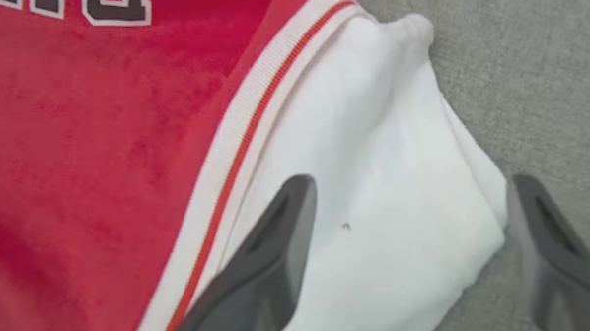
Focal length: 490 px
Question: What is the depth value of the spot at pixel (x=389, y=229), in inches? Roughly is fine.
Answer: 6in

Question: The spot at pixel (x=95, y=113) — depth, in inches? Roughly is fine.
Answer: 7in

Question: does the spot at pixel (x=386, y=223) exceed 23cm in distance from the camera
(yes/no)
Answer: no

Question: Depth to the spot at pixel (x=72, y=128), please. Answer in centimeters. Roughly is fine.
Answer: 19cm

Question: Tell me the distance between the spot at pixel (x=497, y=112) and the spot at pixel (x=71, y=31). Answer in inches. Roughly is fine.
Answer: 6in

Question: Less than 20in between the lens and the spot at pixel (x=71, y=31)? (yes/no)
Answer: yes

